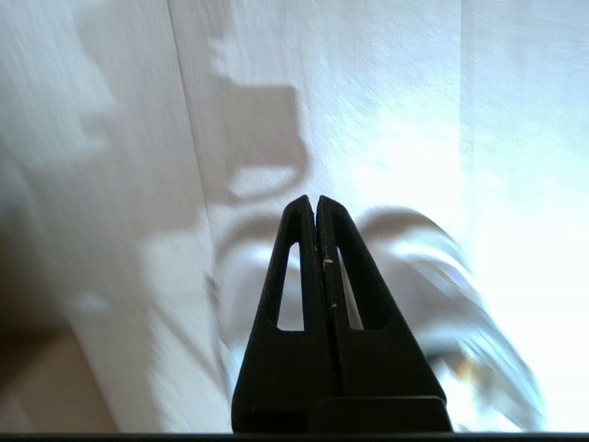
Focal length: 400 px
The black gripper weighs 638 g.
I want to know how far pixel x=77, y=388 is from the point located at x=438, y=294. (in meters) About 0.344 m
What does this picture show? A black gripper points over a pale, wood-like surface with shadows, with blurry whitish rounded shapes behind it and something brown in the lower left corner.
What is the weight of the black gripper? 638 g
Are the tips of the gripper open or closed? Closed
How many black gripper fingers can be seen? There are two black gripper fingers.
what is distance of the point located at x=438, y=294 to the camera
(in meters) About 0.365 m
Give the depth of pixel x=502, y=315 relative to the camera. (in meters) About 0.378 m
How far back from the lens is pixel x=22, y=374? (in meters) About 0.290 m
